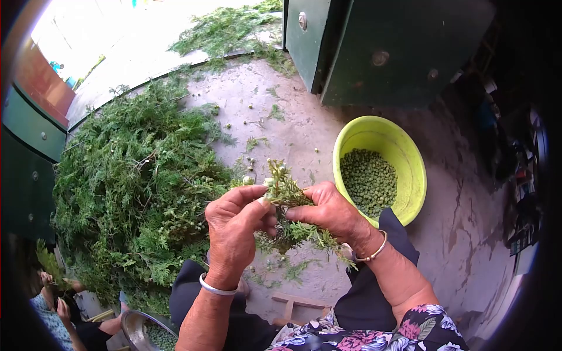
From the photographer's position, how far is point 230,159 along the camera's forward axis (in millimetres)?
767

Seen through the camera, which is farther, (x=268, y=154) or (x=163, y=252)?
(x=268, y=154)

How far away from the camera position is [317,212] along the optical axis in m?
0.228

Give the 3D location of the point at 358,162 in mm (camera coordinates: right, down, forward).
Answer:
(394, -27, 771)

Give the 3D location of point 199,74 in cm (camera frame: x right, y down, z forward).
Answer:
(-44.0, -56.5, 90.9)

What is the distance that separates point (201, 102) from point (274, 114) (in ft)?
1.287

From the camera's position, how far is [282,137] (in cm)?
81.1

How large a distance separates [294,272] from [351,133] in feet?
1.990

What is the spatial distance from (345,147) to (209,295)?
768mm

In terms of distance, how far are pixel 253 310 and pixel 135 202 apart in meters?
0.638

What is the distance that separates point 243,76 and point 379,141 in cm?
78.8

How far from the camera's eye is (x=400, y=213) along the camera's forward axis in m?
0.601

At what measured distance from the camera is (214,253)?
19.3 centimetres

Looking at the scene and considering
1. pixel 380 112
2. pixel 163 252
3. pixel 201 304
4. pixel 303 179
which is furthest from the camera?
pixel 380 112

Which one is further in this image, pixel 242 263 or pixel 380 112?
pixel 380 112

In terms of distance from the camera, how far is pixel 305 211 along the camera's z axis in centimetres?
24.2

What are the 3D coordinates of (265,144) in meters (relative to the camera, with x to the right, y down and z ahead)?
(-0.034, -0.108, 0.795)

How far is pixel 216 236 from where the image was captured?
196mm

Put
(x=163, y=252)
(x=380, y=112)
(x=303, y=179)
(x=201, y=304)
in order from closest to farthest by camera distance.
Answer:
(x=201, y=304)
(x=163, y=252)
(x=303, y=179)
(x=380, y=112)

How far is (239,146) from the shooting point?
791 mm

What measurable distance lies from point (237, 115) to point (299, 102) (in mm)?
323

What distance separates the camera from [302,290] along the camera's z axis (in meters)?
0.609

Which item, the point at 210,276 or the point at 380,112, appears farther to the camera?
the point at 380,112
